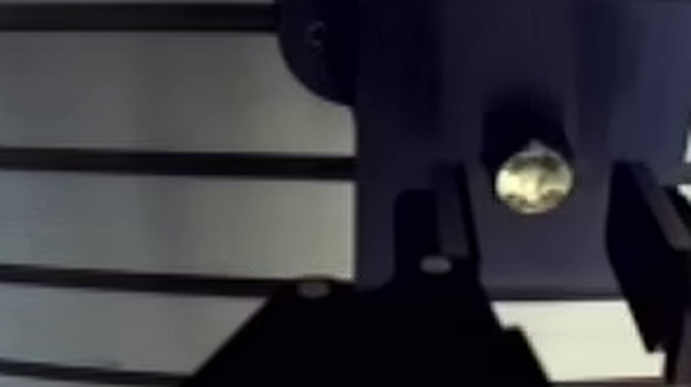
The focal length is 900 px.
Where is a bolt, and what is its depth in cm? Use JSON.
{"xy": [533, 183], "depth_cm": 18.2}
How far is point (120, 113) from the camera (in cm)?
26.8
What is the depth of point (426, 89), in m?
0.182
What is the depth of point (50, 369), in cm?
32.9
